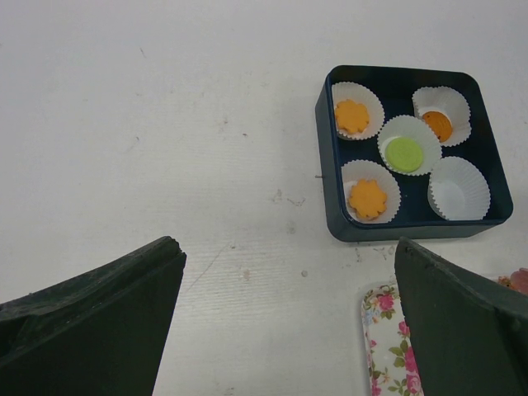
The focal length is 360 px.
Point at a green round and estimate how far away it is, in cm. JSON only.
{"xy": [403, 152], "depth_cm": 42.0}
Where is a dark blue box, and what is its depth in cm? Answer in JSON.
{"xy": [393, 82], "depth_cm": 42.3}
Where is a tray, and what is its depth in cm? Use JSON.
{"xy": [393, 370], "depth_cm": 34.2}
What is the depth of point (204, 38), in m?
0.442
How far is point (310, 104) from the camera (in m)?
0.434
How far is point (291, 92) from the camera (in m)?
0.435
